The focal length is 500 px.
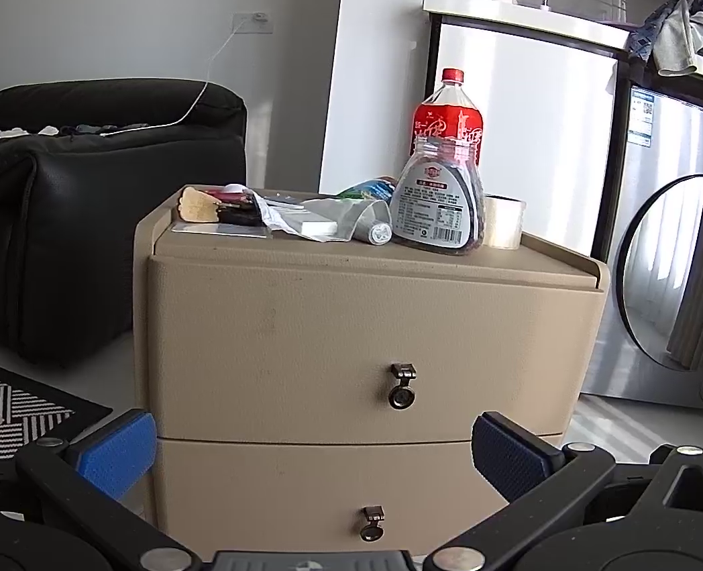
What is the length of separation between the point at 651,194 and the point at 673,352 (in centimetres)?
41.6

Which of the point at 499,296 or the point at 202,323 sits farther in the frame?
the point at 499,296

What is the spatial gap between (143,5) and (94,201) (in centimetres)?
139.8

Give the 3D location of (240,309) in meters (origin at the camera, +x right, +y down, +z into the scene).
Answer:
(-0.084, 0.018, 0.374)

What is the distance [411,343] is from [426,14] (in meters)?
1.10

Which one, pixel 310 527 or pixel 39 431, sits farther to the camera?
pixel 39 431

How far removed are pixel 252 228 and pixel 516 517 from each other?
41.4 centimetres

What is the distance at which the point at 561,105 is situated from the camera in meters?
1.09

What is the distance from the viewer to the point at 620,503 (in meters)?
0.09

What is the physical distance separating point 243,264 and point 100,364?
843mm

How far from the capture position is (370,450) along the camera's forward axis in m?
0.43

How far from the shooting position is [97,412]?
0.86m

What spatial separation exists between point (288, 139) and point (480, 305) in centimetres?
156.7

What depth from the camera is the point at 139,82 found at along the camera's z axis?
1.61 meters

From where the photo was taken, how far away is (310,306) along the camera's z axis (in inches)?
15.19

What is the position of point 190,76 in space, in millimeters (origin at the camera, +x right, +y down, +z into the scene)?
(-640, -849, 1832)

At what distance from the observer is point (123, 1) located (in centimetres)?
178.3

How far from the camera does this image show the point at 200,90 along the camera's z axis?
1.51 meters

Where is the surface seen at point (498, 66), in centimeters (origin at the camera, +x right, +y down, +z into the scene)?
(36.4, -52.9, 109.9)

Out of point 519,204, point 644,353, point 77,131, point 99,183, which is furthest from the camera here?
point 77,131

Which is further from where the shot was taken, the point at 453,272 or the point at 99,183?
the point at 99,183

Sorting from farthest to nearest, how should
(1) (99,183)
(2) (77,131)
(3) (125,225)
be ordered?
1. (2) (77,131)
2. (3) (125,225)
3. (1) (99,183)

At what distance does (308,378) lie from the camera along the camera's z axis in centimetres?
40.0
